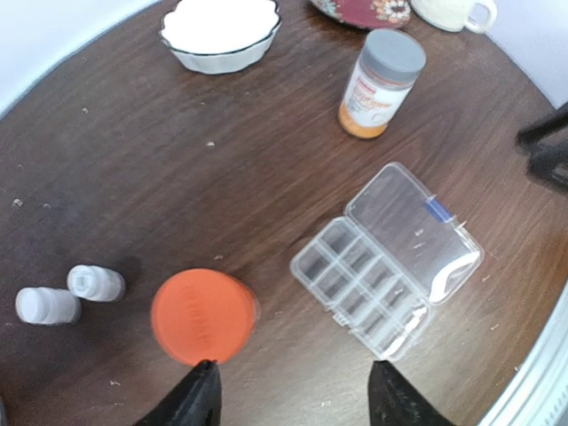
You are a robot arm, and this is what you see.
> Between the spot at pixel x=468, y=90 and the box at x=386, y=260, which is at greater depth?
the spot at pixel x=468, y=90
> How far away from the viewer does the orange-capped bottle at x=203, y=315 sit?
5.6 in
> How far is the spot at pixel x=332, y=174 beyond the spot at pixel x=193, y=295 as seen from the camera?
5.5 in
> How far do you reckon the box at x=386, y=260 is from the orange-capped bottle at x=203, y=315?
6.9 in
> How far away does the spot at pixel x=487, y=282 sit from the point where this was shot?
10.6 in
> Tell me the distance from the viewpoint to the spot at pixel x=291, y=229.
10.6 in
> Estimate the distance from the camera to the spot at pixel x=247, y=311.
5.8 in
